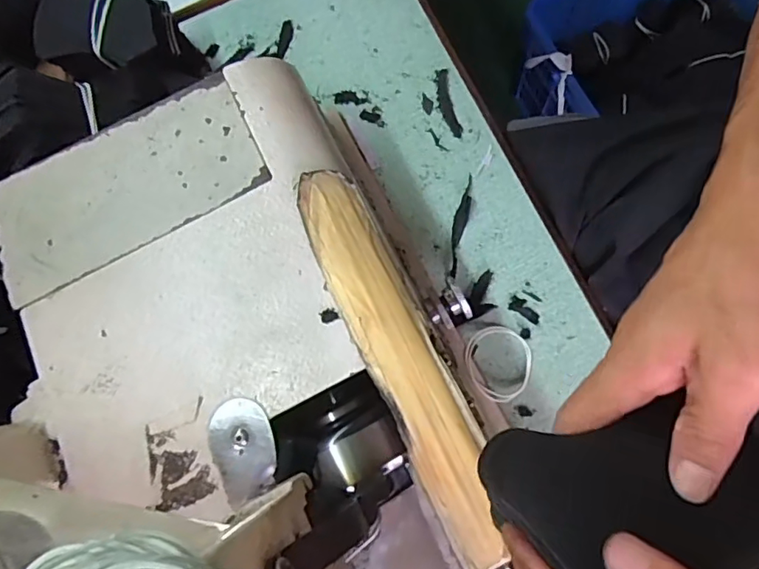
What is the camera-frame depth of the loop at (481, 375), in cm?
43.1
